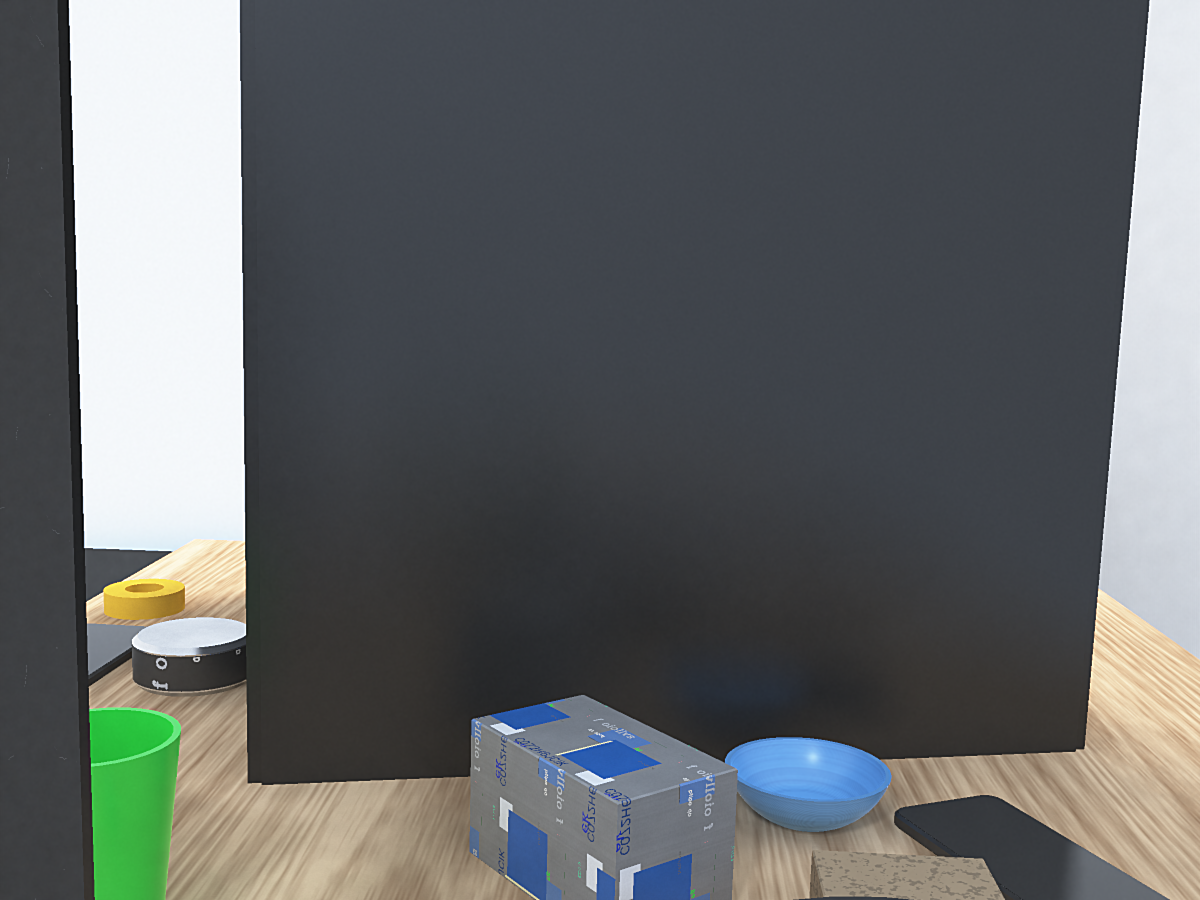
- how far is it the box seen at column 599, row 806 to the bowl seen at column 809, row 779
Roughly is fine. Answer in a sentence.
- It comes to 22 centimetres.
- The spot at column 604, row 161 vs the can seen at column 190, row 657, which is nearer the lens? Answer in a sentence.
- The spot at column 604, row 161 is closer.
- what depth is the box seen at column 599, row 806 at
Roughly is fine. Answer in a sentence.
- The camera is 56 centimetres from the box seen at column 599, row 806.
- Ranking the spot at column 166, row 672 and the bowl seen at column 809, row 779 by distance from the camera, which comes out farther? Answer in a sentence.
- The spot at column 166, row 672 is the more distant one.
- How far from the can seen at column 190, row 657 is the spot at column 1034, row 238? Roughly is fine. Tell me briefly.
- Around 62 centimetres, point to point.
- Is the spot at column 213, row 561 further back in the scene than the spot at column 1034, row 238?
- yes
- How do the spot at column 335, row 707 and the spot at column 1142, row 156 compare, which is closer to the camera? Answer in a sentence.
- The spot at column 335, row 707 is nearer.
